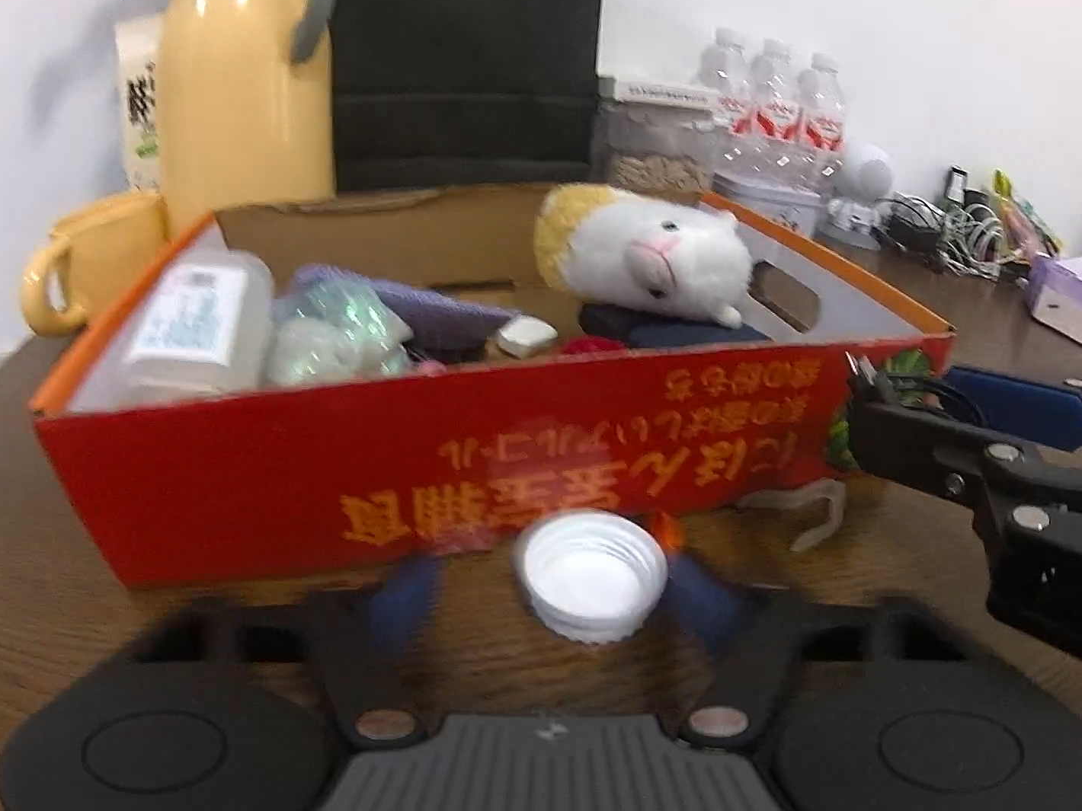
Could you tell me the width of the cap located at [593, 574]? Answer in a sentence. I'd say 0.045 metres.
What's the camera's distance to the cap located at [593, 574]? Tell me briefly. Looks like 0.159 metres.
